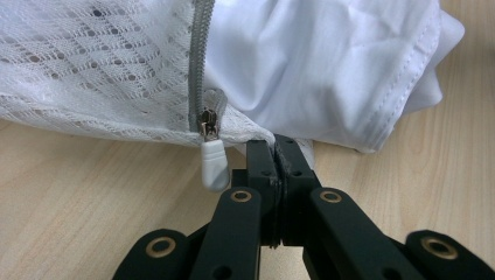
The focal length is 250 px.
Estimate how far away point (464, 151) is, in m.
0.17
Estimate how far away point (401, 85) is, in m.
0.10
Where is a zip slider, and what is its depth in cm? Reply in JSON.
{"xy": [215, 172], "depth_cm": 8.4}
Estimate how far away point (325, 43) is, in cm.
11.3
